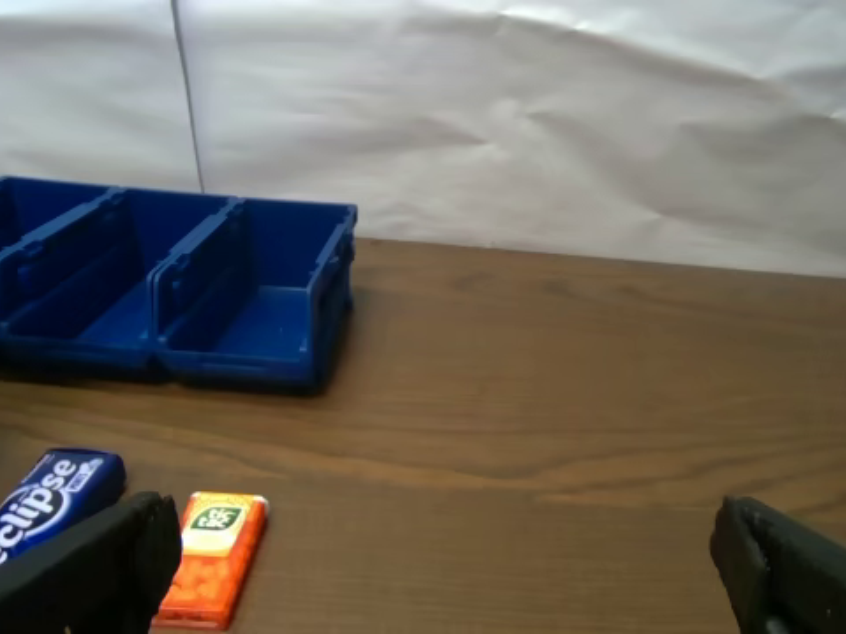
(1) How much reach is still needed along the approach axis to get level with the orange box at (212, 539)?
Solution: Roughly 4.2 inches
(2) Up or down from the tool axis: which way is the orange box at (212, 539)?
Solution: Down
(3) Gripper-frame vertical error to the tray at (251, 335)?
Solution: 5.5 inches down
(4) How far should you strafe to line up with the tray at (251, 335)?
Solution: 6.1 inches left
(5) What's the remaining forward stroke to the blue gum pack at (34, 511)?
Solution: Roughly 4.3 inches
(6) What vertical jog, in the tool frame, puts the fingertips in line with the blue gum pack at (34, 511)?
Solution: 4.8 inches down
